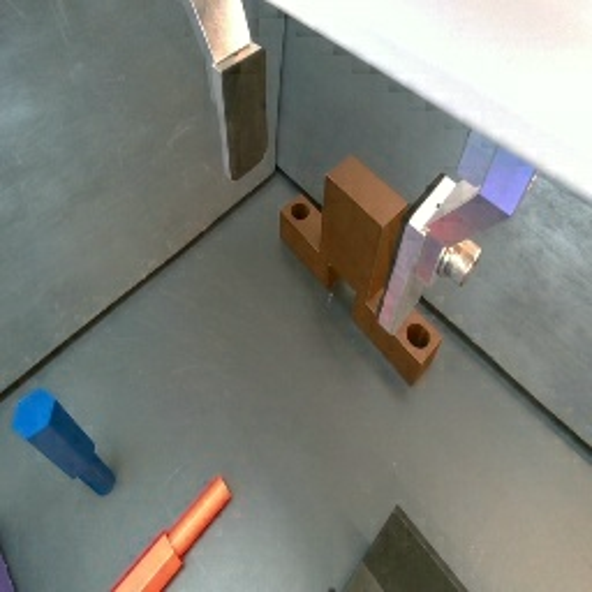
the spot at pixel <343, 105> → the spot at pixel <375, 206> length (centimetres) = 16
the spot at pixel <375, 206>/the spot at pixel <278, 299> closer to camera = spot at pixel <375, 206>
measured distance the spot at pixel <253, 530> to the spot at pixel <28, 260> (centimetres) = 26
